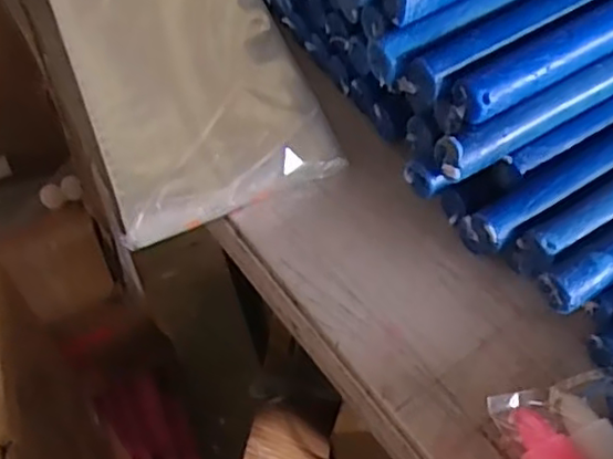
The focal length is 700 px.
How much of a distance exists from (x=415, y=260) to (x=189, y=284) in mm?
1037

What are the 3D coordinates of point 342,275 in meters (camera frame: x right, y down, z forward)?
(0.020, 0.026, 0.380)

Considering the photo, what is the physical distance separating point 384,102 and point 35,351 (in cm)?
37.4

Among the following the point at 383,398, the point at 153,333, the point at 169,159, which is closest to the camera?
the point at 383,398

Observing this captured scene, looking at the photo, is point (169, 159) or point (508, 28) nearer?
point (508, 28)

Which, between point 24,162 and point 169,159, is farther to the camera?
point 24,162

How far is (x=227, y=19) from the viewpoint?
0.486 metres

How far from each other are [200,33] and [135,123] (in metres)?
0.079

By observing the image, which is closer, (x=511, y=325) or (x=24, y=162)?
(x=511, y=325)

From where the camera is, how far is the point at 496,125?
0.349 metres

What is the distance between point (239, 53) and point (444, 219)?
17.5 centimetres

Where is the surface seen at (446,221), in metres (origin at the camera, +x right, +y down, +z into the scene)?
(0.079, -0.003, 0.394)

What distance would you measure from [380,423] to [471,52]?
0.189 meters

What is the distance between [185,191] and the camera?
0.407 meters

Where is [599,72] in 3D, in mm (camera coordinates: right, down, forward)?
(153, -80, 372)

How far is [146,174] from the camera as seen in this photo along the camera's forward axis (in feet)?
1.361

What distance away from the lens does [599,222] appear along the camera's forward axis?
33.8cm

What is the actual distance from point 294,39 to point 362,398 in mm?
247

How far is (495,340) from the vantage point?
0.351 m

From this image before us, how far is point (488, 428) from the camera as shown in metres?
0.323

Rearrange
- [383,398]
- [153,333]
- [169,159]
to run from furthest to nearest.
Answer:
[153,333]
[169,159]
[383,398]

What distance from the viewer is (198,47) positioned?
473 mm

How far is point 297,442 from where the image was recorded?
0.810 meters
